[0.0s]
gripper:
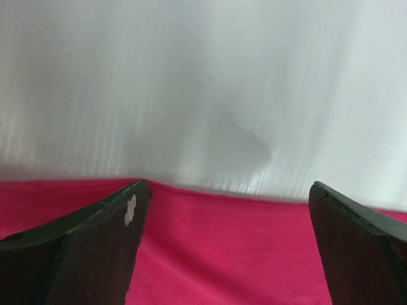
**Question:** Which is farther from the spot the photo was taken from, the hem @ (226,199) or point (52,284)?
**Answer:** hem @ (226,199)

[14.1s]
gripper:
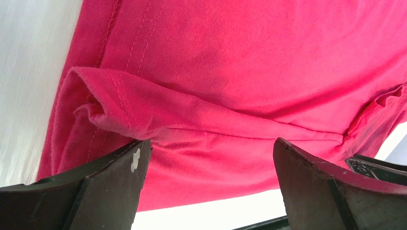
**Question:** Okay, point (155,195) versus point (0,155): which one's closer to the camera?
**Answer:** point (0,155)

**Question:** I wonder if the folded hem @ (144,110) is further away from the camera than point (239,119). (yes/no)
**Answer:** No.

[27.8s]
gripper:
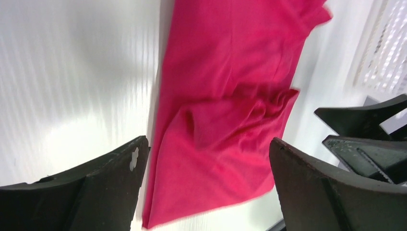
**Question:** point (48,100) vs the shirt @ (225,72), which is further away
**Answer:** shirt @ (225,72)

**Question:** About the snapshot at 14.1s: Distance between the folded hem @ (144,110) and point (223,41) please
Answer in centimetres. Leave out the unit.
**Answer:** 6.9

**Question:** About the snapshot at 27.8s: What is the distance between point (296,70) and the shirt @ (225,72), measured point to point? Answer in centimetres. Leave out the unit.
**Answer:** 16.1

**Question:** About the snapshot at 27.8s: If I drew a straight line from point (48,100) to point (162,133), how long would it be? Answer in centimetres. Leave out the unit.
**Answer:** 9.8

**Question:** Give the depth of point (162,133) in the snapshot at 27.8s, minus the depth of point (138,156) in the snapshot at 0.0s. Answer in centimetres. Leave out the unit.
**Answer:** 5.8

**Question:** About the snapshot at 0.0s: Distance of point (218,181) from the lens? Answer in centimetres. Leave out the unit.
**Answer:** 16.7

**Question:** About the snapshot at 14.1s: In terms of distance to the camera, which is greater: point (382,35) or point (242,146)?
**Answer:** point (382,35)

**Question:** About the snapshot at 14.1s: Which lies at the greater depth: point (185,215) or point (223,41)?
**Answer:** point (185,215)

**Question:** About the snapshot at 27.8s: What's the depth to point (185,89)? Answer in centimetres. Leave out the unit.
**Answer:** 20.5

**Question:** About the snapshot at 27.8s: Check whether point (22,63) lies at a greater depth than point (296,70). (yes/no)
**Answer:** No.

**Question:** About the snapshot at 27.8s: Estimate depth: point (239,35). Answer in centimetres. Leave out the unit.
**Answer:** 21.9

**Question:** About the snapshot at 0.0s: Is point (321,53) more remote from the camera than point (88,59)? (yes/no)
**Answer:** Yes.

